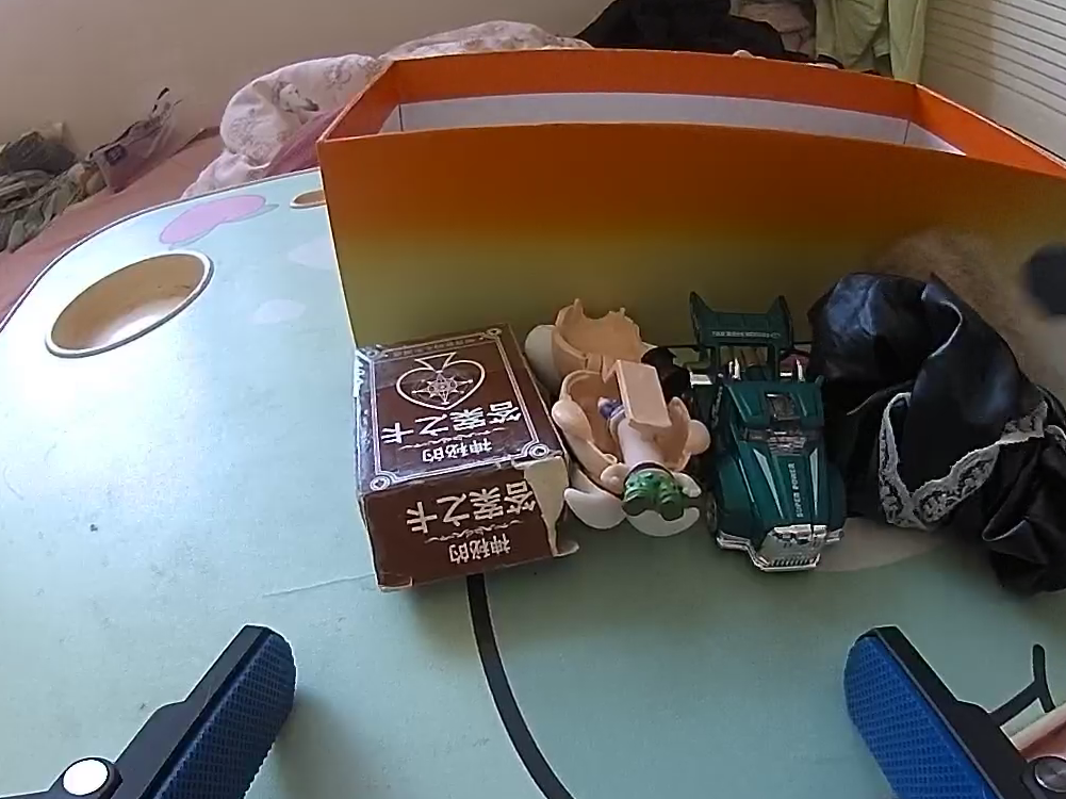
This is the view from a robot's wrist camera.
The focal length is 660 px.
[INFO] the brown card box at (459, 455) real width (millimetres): 39
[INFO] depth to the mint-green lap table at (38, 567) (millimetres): 125
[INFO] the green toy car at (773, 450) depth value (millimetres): 124
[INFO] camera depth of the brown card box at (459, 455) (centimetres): 12
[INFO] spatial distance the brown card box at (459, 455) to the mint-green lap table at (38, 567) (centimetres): 12
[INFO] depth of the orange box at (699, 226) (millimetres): 151
